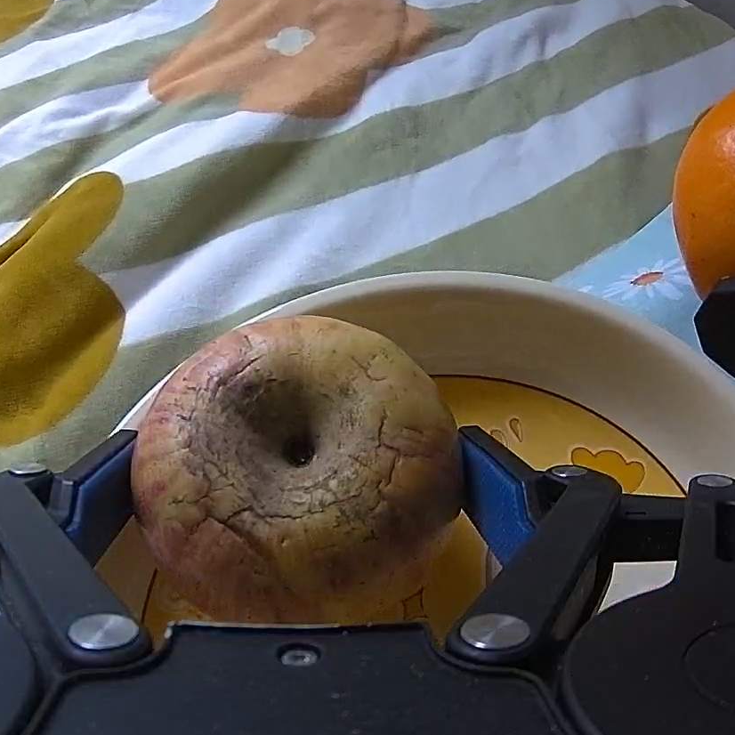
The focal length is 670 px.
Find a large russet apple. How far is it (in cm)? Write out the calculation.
Position in the image: (297, 466)
Edges: (132, 470), (461, 470)
Size in the image = 461 − 132 = 329 px
Physical size ≈ 6.5 cm
Distance from the camera = focal length × physical size ÷ size in the image = 670 × 6.5 ÷ 329 = 13.2 cm
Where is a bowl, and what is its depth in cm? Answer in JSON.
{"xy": [569, 378], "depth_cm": 18.2}
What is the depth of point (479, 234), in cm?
47.3
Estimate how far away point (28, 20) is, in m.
0.72
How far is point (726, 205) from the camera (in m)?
0.10
